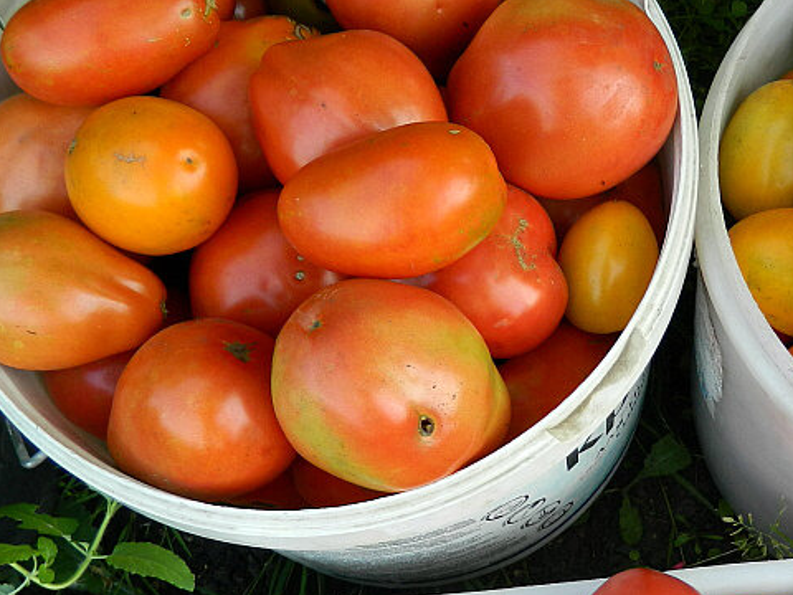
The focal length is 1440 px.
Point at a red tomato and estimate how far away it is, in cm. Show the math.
Location: (387, 385)
Opposite edges: (276, 342), (503, 430)
Size in pixels = sqrt((503 - 276)^2 + (430 - 342)^2) = 243 px
Actual size: about 8.6 cm
Depth = focal length * actual size / size in pixels = 1440 * 8.6 / 243 = 51.0 cm
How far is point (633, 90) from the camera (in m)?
0.550
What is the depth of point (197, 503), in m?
0.543
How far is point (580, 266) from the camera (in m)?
0.587
